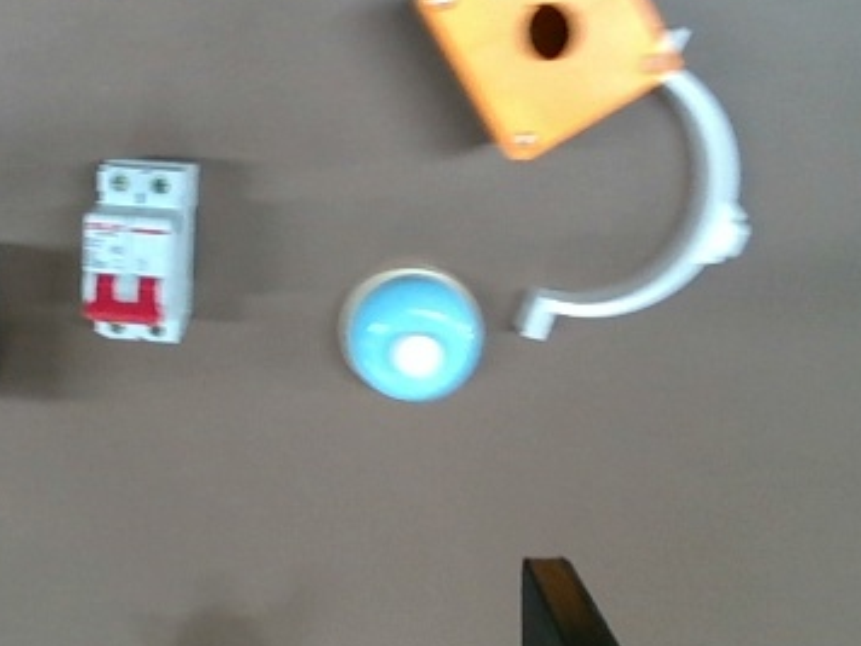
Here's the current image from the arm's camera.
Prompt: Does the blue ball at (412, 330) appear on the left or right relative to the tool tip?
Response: Right, that's it.

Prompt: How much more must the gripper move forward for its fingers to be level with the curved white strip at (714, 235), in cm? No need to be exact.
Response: 26 cm in the pointing direction.

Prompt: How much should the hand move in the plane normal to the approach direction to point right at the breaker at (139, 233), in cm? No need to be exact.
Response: To center the breaker at (139, 233) on the tool axis, the gripper moves 6 cm left and 4 cm up.

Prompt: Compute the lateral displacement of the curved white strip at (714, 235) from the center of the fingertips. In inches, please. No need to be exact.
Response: For the curved white strip at (714, 235): 8 in right.

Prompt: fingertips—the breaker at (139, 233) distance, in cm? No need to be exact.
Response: The breaker at (139, 233) is 24 cm away.

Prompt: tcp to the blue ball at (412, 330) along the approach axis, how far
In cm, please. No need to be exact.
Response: Roughly 25 cm ahead of the tips.

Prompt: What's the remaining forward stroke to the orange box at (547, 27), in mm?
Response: 218 mm more.

